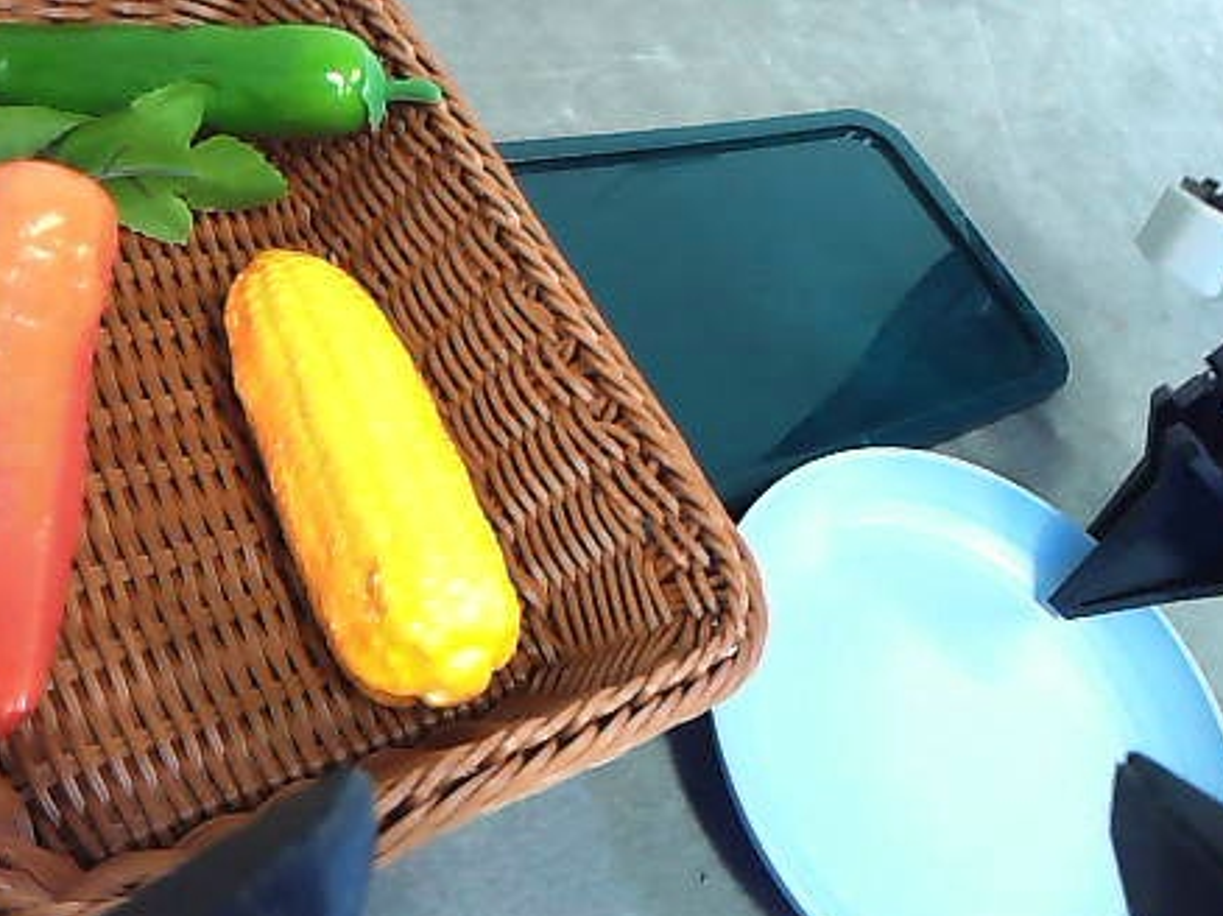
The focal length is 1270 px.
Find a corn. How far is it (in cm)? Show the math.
Pixel: (369, 473)
Edge pixels: (277, 512), (453, 442)
Size in pixels = sqrt((453 - 277)**2 + (512 - 442)**2) = 189 px
Actual size ~ 4.5 cm
Distance = focal length * actual size / size in pixels = 1270 * 4.5 / 189 = 30.2 cm
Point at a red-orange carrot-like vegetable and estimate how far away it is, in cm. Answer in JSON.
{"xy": [15, 434], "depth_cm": 28.3}
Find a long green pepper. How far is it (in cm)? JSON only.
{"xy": [115, 71], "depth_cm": 34.4}
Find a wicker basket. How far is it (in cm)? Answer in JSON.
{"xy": [643, 654], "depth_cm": 31.9}
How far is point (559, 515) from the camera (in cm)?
35.2
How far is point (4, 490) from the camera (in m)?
0.277
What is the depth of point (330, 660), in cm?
31.9
